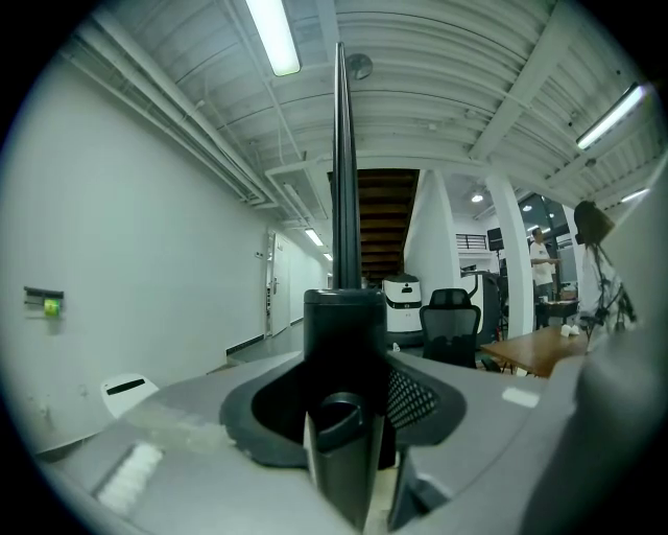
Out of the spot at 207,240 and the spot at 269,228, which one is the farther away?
The spot at 269,228.
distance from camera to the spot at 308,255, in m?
4.78 m.
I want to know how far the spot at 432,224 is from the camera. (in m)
1.85 m.
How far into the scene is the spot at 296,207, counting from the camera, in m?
2.67 m.
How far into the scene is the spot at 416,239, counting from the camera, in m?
2.38 m.
